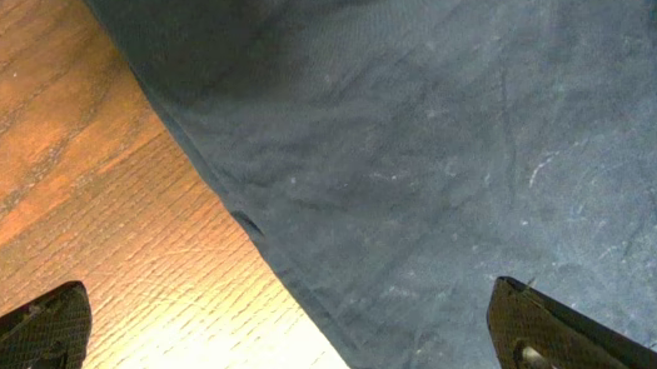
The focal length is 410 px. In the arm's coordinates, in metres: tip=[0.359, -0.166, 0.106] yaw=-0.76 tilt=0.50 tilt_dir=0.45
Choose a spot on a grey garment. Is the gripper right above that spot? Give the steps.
Grey garment: pixel (418, 93)
Where the gripper would land: (244, 242)
Offset right in the picture ≈ 0.088 m
Offset up in the picture ≈ 0.077 m
Picture right, in the arm's axes = (cos(yaw), sin(yaw)) = (cos(-0.76), sin(-0.76)) = (0.725, -0.689)
Picture up, in the arm's axes = (-sin(yaw), cos(yaw)) = (0.689, 0.725)
Move = offset right × picture right + offset up × picture up = 0.088 × (0.725, -0.689) + 0.077 × (0.689, 0.725) = (0.117, -0.005) m
New position = tip + move = (0.359, -0.166) + (0.117, -0.005) = (0.476, -0.171) m
Distance to move = √(0.117² + (-0.005)²) = 0.117 m
Lined up (within 0.02 m)? 0.117 ≥ 0.02, so no
